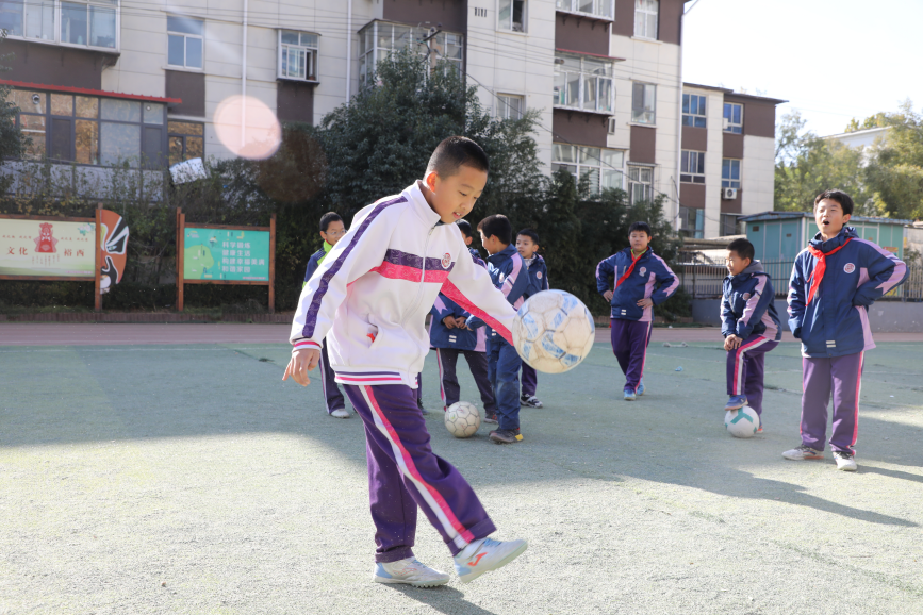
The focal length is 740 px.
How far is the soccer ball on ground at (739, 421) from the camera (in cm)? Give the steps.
Endpoints: (724, 421), (759, 421)
Actual span ≈ 28.0 cm
Apparent span = 759 - 724 = 35 px
Depth = focal length · actual span / apparent span = 740 · 28.0 / 35 = 592.0 cm
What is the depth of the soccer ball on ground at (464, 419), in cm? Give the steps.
Endpoints: (462, 401), (462, 437)
Actual span ≈ 28.0 cm
Apparent span = 437 - 401 = 36 px
Depth = focal length · actual span / apparent span = 740 · 28.0 / 36 = 575.6 cm
